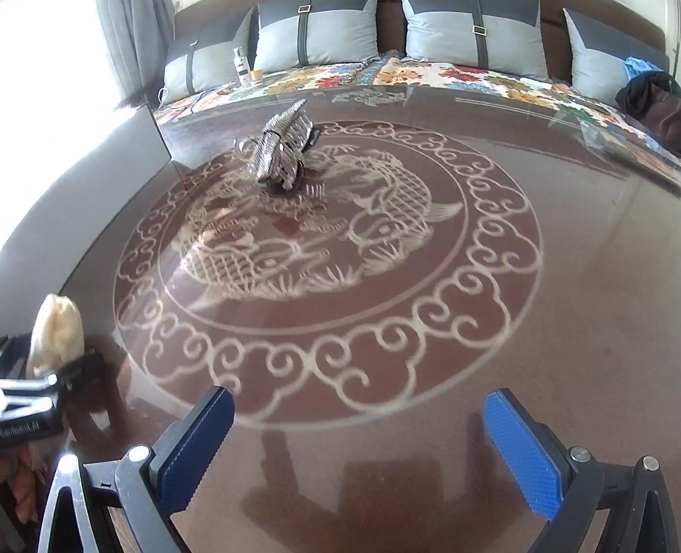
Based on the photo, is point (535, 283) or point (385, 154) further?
point (385, 154)

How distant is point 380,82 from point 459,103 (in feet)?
1.46

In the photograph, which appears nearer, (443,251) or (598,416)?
(598,416)

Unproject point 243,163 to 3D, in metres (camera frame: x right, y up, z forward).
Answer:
(-0.104, 0.122, 0.292)

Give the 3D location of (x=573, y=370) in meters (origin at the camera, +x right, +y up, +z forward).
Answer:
(0.117, -0.045, 0.111)

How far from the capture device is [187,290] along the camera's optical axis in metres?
0.18

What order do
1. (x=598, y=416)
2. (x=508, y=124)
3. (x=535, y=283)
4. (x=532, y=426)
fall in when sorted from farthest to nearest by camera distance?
(x=508, y=124) → (x=535, y=283) → (x=598, y=416) → (x=532, y=426)

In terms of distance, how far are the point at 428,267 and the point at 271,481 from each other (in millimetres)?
139

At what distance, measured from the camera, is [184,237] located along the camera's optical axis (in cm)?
22.6

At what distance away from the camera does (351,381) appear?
0.13 meters

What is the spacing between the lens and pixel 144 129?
302mm

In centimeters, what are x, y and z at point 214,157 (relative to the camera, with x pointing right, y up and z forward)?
(-15.6, 14.9, 32.5)

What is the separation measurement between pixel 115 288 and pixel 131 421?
128 mm

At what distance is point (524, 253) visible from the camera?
0.16m

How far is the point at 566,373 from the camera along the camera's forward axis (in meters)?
0.11

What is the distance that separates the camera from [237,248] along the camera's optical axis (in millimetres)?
202

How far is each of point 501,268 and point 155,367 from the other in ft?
0.71

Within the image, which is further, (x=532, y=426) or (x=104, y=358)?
(x=104, y=358)

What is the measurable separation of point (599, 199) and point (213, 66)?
60.76 inches

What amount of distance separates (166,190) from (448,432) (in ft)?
1.17

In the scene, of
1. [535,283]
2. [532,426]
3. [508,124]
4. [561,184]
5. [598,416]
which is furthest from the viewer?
[508,124]

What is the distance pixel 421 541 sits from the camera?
0.260 ft

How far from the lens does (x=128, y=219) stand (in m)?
0.28
